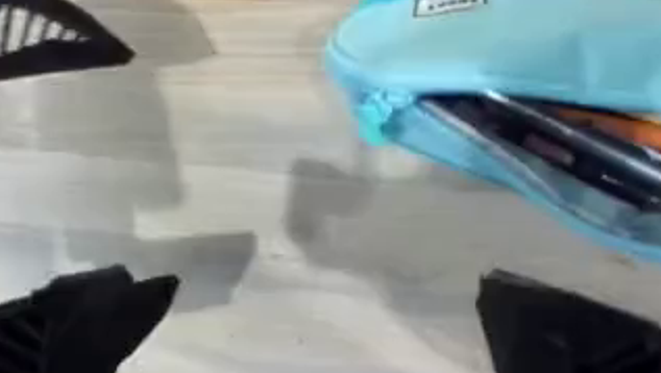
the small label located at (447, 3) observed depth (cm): 34
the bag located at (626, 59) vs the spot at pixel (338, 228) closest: bag located at (626, 59)
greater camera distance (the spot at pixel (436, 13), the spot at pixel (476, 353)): spot at pixel (476, 353)
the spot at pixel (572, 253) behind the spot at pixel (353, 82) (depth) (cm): 6
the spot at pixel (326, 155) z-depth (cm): 41
